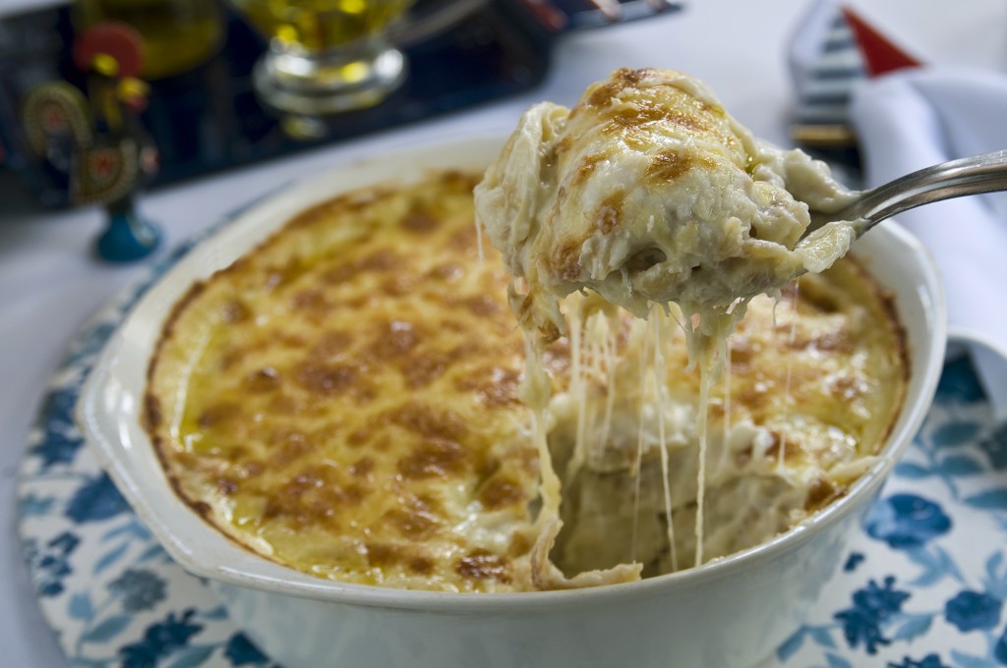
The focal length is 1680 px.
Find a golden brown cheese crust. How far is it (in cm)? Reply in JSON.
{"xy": [429, 403], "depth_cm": 52.3}
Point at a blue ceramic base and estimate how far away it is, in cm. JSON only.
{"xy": [128, 238], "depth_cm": 65.1}
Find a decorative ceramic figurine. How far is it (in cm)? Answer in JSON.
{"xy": [100, 136], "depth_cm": 64.0}
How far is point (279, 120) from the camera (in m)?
0.720
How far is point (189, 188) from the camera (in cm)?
69.3
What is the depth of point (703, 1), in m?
0.820
